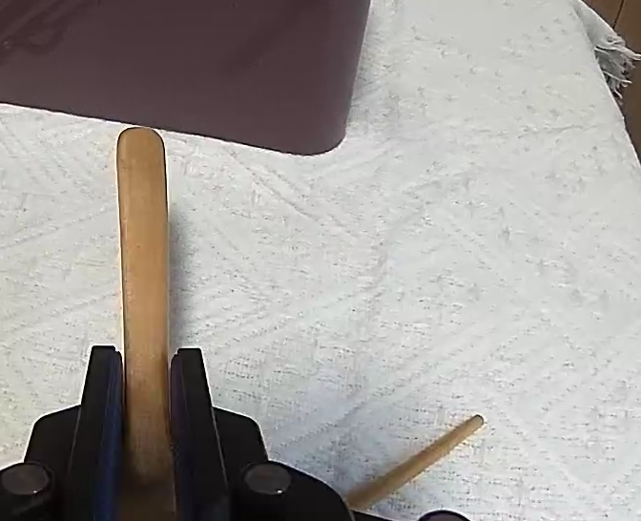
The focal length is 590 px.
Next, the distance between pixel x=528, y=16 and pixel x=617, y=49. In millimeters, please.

I get 115 millimeters.

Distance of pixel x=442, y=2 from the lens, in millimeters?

It's 306 millimeters away.

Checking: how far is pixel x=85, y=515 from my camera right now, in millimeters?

It's 70 millimeters away.

